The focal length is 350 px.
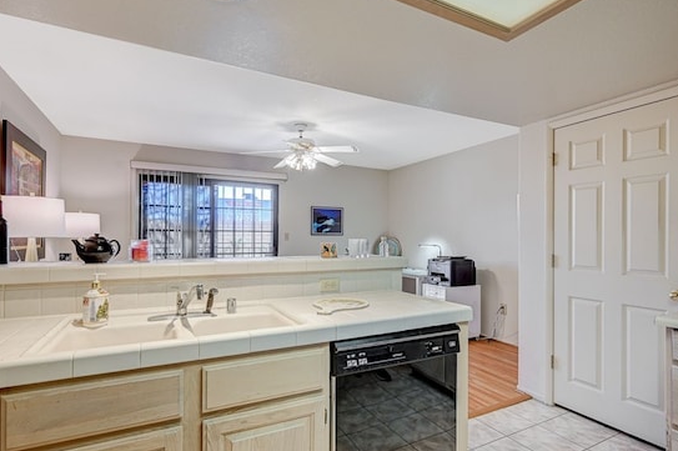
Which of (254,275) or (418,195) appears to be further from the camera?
(418,195)

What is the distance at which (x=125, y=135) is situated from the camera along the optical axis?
168 inches

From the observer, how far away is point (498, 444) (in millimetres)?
2120

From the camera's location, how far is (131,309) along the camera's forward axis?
161 centimetres

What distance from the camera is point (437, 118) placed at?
3.59 meters

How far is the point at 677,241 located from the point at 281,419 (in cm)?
235

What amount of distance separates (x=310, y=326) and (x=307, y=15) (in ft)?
4.05

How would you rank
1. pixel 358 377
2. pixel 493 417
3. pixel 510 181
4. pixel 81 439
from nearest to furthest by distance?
1. pixel 81 439
2. pixel 358 377
3. pixel 493 417
4. pixel 510 181

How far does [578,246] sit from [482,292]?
2148mm

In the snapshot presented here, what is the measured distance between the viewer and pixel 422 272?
510 cm

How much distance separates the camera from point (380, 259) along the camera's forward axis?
2226 mm

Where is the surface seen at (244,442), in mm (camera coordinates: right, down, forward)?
(-338, 775, 1230)

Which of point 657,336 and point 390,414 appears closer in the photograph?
point 390,414

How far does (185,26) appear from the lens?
1513 mm

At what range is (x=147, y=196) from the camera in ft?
15.3

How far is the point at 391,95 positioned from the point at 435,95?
0.27 metres

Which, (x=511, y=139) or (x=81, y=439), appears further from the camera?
(x=511, y=139)

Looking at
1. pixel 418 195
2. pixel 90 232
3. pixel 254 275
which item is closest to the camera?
pixel 254 275

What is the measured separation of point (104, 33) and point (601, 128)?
9.54ft

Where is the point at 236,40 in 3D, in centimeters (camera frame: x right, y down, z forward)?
(-46, -83, 162)

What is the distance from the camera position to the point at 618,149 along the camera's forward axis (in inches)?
90.3

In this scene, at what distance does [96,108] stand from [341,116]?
229cm

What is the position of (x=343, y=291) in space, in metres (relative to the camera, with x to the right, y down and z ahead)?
(0.03, 0.40, 2.11)
